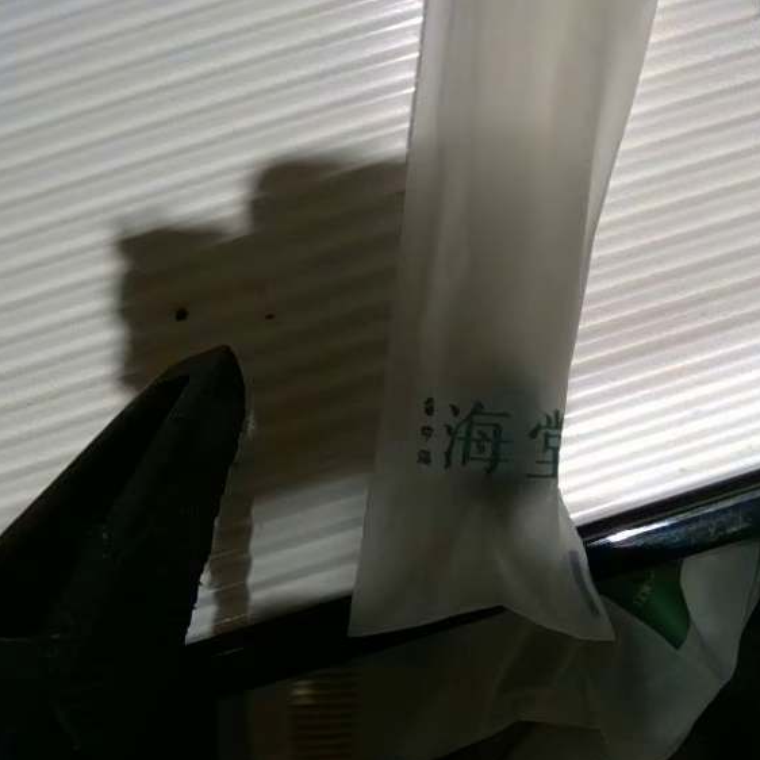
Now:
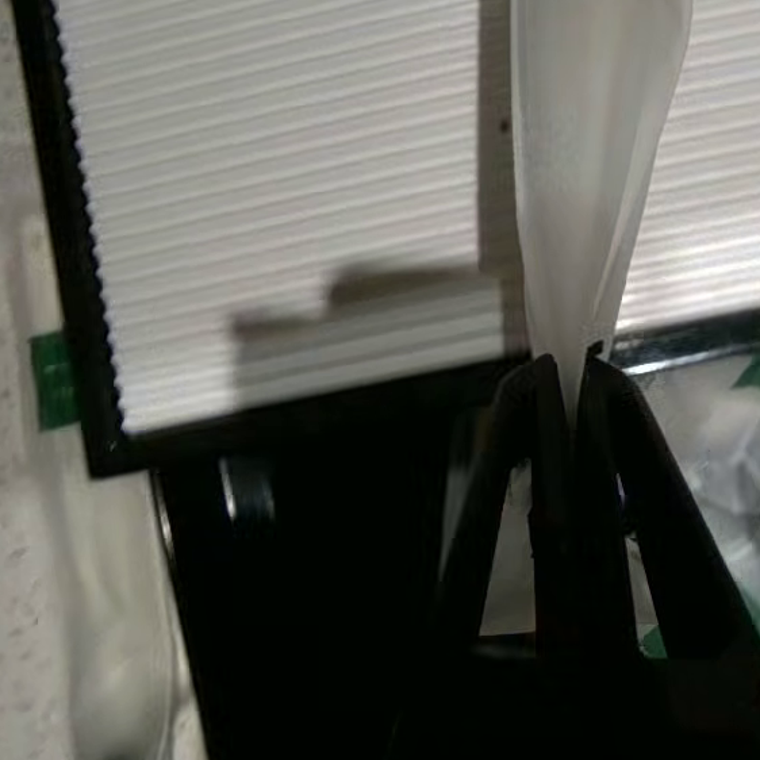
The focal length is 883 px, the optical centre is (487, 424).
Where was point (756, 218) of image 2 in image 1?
hidden
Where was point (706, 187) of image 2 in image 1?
hidden
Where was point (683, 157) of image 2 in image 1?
hidden
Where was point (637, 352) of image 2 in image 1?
hidden
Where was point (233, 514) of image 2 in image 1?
out of view
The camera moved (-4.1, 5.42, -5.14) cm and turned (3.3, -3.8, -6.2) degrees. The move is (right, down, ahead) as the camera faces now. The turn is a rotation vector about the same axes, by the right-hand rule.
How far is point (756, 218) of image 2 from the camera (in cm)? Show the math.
Same point in image 1: hidden, so can't triangulate
Depth ≈ 19.8 cm
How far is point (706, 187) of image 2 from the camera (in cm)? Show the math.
Same point in image 1: hidden, so can't triangulate
Depth ≈ 19.7 cm
